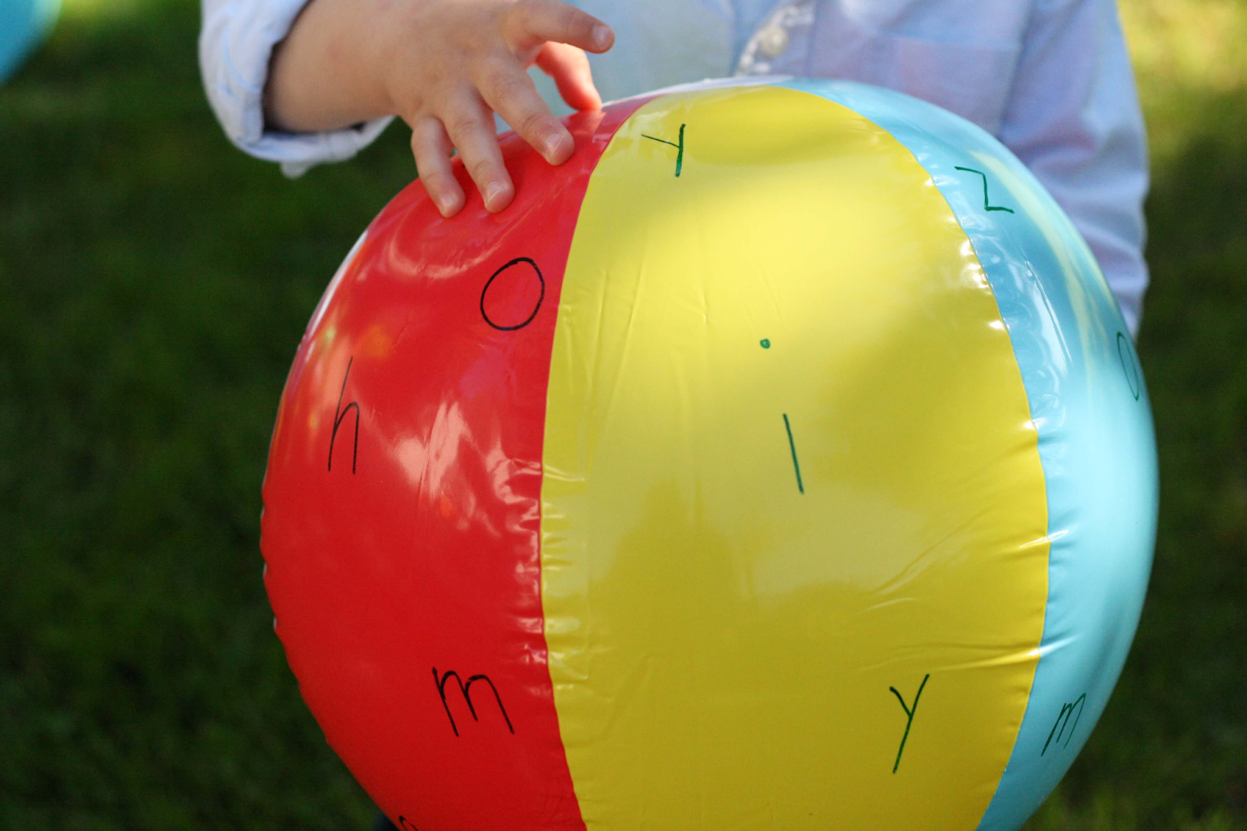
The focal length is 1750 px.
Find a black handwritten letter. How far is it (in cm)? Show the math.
Location: (342, 415)
Opposite edges: (351, 471), (352, 357)
Apparent span = sqrt((352 - 351)**2 + (471 - 357)**2) = 114 px
True span ~ 3.7 cm
Distance from the camera = focal length * true span / apparent span = 1750 * 3.7 / 114 = 56.8 cm
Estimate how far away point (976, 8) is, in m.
0.750
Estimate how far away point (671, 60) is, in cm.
74.5
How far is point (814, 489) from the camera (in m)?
0.516
